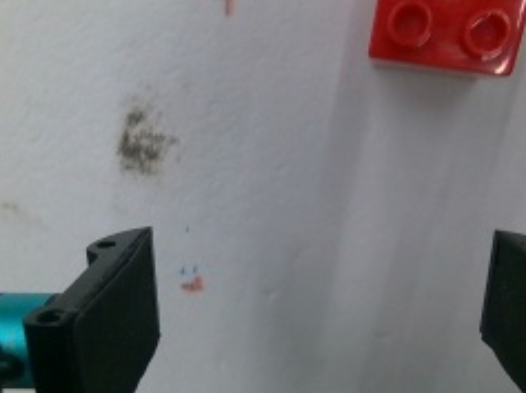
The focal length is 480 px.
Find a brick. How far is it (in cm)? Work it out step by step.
Pixel: (456, 21)
Edge pixels: (373, 22), (524, 22)
Size in the image = 524 - 373 = 151 px
Physical size: about 3.1 cm
Depth = focal length * physical size / size in the image = 480 * 3.1 / 151 = 9.9 cm
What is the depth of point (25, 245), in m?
0.196
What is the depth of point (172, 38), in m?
0.159
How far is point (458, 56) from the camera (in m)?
0.105
